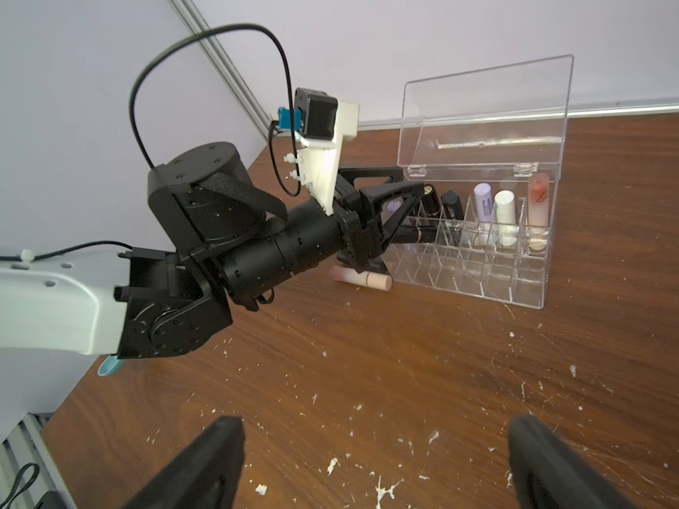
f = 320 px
Measured in 3D, the distance from the spot at (388,271) to the spot at (42,339) is 33.1 centimetres.
From where the picture was taken, the spot at (42,339) is about 22.5 centimetres away.
Measured from the camera, the farther of the spot at (329,110) and the spot at (431,276) is the spot at (431,276).
The estimated depth of the spot at (346,254) from the camera is 31.2 centimetres.
The spot at (388,271) and the spot at (538,207) differ in depth, and the closer of them is the spot at (538,207).
Going straight from the spot at (346,254) to the spot at (538,207) covers 20.0 centimetres.
